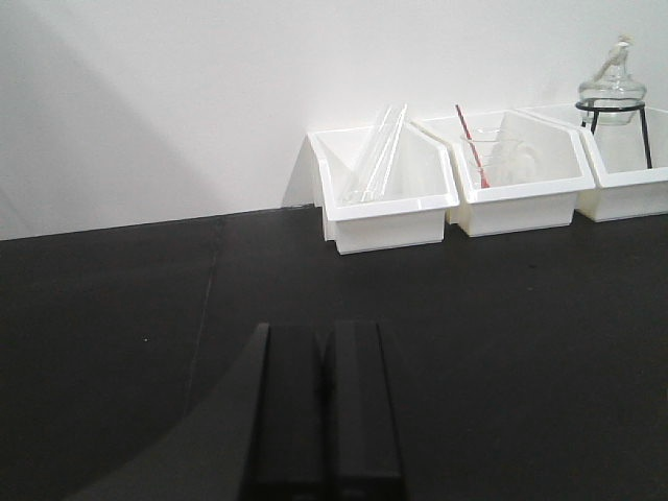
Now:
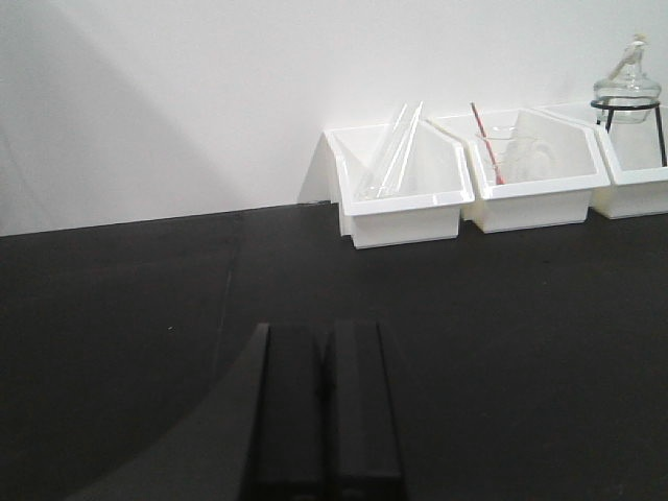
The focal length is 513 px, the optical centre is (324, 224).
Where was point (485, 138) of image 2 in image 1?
[470, 140]
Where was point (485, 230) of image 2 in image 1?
[471, 234]
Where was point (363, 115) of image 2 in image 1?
[347, 117]
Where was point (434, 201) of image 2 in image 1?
[419, 206]
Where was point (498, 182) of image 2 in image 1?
[483, 185]
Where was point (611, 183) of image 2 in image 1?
[596, 185]
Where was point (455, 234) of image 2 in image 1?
[440, 238]
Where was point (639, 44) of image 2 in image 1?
[624, 45]
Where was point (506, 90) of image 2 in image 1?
[491, 91]
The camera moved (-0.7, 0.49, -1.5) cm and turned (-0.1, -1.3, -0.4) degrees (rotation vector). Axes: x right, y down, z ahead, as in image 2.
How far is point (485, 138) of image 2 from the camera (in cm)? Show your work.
Same point in image 1: (470, 140)
Lens distortion: small
Without the rotation = (470, 140) rotated by (0.1, 1.3, 0.4) degrees = (483, 140)
Shift in x = 483 - 485 = -2 px, too small to triangulate
Estimated depth ≈ 78.9 cm
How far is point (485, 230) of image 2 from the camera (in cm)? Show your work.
Same point in image 1: (471, 234)
Lens distortion: small
Without the rotation = (471, 234) rotated by (0.1, 1.3, 0.4) degrees = (484, 234)
Shift in y = 234 - 230 = 4 px, too small to triangulate
Estimated depth ≈ 65.0 cm
